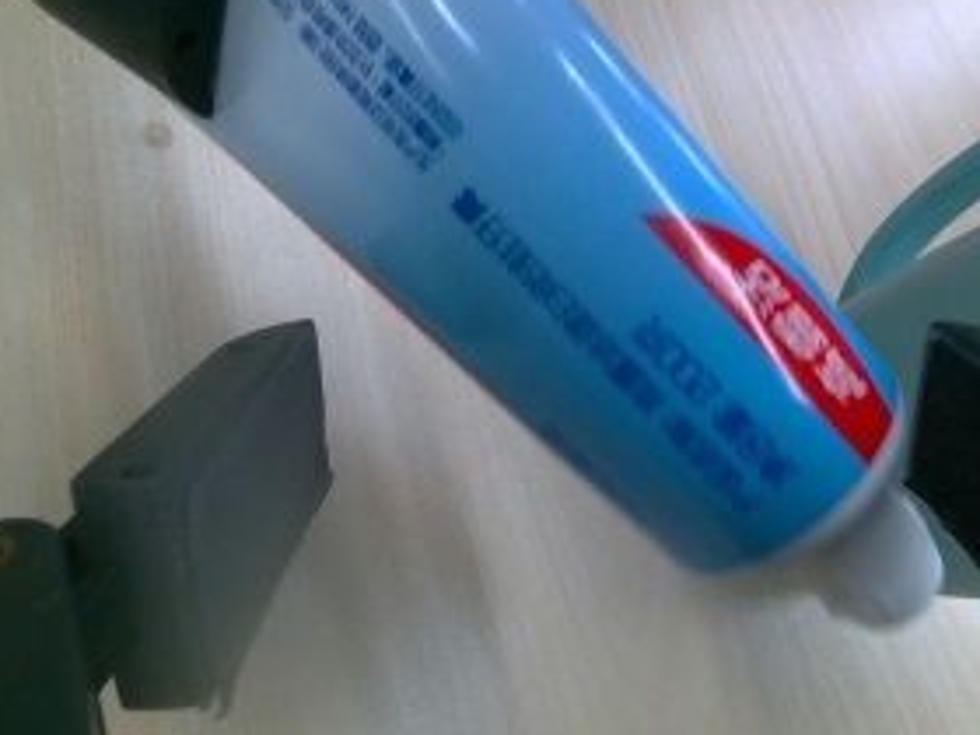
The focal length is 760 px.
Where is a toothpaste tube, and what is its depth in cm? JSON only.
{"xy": [439, 113], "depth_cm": 7.6}
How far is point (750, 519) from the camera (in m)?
0.083
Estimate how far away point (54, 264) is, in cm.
14.6
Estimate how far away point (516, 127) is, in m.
0.076
